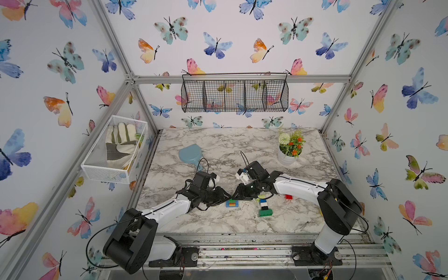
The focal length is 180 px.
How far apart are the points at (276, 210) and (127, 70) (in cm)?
104.0
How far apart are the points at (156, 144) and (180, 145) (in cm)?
17.3
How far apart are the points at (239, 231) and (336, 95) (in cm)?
94.6
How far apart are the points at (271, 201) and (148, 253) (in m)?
0.631
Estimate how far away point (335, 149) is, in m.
1.142
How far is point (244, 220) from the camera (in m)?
0.857
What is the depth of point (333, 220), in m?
0.476
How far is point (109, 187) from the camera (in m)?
0.823
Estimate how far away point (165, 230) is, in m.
0.825
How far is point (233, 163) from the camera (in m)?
1.063
